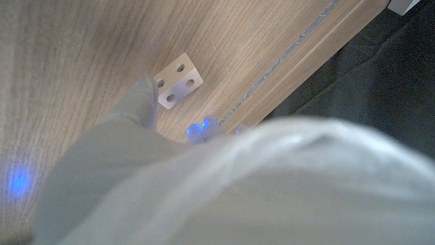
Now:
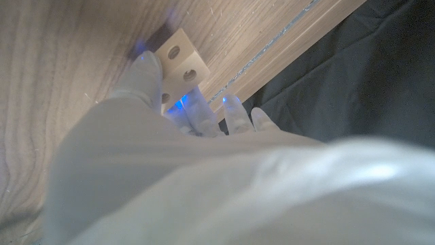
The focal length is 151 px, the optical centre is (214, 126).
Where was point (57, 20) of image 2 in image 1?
[114, 58]
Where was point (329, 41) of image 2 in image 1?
[330, 67]
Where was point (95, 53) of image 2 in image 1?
[132, 79]
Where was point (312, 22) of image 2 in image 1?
[307, 53]
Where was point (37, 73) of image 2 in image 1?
[96, 92]
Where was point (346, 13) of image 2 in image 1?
[341, 43]
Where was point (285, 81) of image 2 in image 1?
[292, 105]
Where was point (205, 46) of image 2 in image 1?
[212, 74]
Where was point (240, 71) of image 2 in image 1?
[245, 96]
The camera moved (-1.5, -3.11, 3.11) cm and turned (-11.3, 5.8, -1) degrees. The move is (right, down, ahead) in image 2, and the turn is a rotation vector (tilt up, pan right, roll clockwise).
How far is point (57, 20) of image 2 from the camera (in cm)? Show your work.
Match in image 1: (114, 58)
Lens distortion: small, but non-square pixels can throw off triangulation
Estimated depth: about 9.4 cm
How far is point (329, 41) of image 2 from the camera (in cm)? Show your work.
Match in image 1: (330, 67)
Lens distortion: small, but non-square pixels can throw off triangulation
Estimated depth: about 46.2 cm
